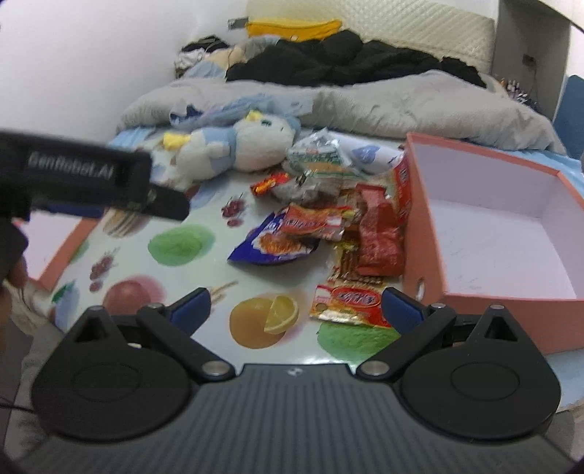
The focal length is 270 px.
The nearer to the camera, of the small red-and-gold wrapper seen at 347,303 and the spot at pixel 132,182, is the spot at pixel 132,182.
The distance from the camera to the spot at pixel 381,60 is 0.726 m.
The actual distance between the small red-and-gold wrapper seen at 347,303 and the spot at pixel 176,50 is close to 2.033 m.
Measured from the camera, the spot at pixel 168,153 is 0.605 m away.
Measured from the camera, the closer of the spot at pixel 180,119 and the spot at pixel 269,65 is the spot at pixel 180,119.
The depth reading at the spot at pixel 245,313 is 0.290 m.
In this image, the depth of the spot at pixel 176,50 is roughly 1.507 m.
